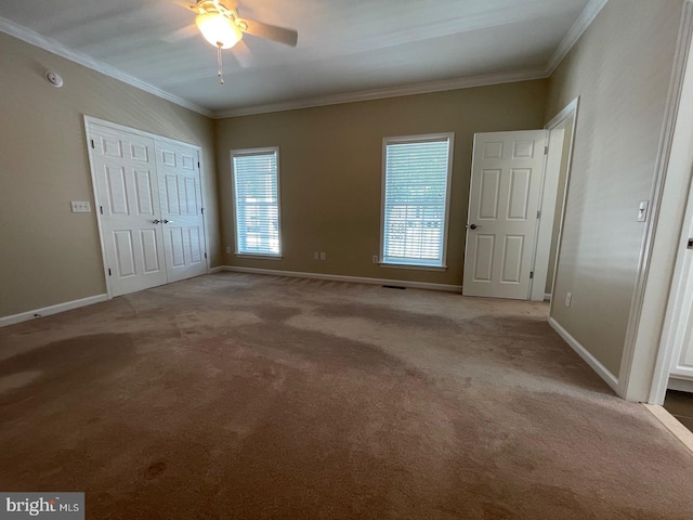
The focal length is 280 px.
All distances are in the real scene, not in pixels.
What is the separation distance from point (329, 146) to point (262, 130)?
1265 mm

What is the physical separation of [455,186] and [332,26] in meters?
2.38

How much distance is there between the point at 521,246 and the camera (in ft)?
11.7

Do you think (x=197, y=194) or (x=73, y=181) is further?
(x=197, y=194)

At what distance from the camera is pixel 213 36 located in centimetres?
210

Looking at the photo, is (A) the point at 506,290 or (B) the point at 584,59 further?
(A) the point at 506,290

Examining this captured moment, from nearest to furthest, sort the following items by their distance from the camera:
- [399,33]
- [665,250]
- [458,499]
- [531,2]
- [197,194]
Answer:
1. [458,499]
2. [665,250]
3. [531,2]
4. [399,33]
5. [197,194]

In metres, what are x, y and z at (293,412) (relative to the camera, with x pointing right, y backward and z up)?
(-0.30, -1.58, -0.86)

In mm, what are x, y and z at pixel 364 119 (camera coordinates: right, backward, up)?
(267, -4148, 2093)

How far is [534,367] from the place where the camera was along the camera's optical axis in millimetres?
2061

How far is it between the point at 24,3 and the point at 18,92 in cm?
83

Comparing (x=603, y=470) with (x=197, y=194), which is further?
(x=197, y=194)

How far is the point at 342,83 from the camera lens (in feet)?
12.5

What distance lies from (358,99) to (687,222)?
3.78m

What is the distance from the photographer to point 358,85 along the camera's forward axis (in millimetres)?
3830

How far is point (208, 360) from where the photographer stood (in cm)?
213

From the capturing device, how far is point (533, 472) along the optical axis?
121 centimetres

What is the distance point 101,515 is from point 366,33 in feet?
12.3

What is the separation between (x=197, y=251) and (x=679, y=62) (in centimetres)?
561

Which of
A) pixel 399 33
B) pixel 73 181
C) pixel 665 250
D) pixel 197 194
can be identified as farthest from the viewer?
pixel 197 194

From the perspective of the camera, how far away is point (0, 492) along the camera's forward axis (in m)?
1.10

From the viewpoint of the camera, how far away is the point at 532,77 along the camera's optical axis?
341 centimetres

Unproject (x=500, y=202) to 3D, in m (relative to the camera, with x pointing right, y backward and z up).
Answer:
(1.97, -3.55, 0.74)
